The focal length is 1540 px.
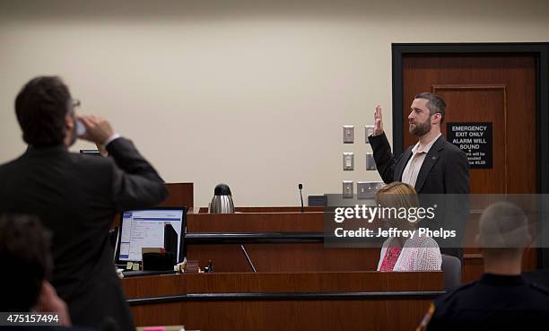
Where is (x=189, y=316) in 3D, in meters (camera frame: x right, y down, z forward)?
(-0.36, 0.65, 6.62)

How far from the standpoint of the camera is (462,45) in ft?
39.4

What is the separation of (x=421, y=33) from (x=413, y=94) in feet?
1.59

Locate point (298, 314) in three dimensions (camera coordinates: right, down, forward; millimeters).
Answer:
(102, 641, 6652)

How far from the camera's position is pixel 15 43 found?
11883 millimetres

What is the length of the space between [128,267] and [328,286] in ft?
3.70

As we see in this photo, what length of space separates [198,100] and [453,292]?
7.93 m

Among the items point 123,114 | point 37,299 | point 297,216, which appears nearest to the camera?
point 37,299

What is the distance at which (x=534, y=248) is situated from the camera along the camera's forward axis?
12.2 m

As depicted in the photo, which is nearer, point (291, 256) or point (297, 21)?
point (291, 256)

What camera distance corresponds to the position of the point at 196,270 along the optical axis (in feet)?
23.1

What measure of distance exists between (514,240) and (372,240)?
160 inches

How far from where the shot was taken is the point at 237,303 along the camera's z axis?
6.63 m

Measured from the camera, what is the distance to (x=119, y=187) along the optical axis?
158 inches

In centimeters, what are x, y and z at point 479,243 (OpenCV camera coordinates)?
(54, 21, 409)

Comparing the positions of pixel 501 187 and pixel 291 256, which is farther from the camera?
pixel 501 187

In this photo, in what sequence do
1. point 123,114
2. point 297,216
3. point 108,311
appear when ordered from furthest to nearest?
point 123,114, point 297,216, point 108,311

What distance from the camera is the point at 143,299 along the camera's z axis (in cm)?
636

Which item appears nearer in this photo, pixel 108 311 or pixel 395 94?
pixel 108 311

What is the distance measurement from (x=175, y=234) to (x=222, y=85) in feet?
14.6

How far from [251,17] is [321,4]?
21.8 inches

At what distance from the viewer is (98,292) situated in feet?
13.2

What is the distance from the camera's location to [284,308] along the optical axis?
21.8ft
